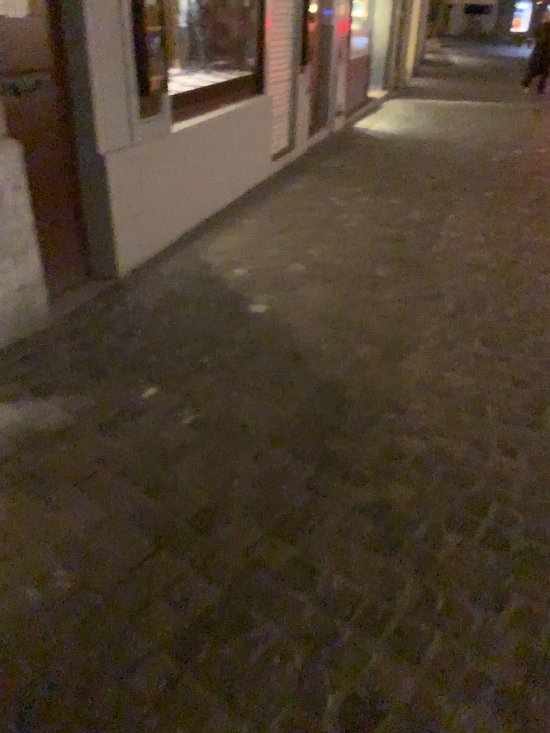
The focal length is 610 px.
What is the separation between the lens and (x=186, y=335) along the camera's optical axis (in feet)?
8.96

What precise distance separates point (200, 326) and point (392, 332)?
2.94ft

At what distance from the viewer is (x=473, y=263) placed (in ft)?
12.5

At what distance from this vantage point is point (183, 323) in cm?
282

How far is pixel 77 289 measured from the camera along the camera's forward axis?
3.05 m

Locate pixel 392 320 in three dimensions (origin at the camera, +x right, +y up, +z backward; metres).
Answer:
(0.58, 0.19, -3.00)

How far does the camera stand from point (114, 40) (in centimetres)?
286

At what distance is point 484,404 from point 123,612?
155cm

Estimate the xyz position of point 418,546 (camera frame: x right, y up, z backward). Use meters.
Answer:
(0.40, -0.53, -1.72)

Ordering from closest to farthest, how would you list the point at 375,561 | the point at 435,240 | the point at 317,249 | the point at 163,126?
the point at 375,561, the point at 163,126, the point at 317,249, the point at 435,240

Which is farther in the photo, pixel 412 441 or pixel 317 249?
pixel 317 249

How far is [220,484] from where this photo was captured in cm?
190

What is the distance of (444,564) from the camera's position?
5.46 feet

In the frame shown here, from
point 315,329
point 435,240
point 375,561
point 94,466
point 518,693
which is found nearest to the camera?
point 518,693

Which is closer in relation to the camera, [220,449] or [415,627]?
[415,627]

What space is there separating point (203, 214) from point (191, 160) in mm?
409

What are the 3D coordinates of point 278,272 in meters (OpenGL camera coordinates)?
(0.02, 0.49, -3.45)

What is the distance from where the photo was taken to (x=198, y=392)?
235 cm

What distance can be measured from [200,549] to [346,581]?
399 mm

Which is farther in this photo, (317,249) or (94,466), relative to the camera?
(317,249)

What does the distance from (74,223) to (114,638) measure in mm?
2177

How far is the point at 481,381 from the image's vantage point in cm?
254

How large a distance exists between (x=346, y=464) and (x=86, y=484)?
0.83m
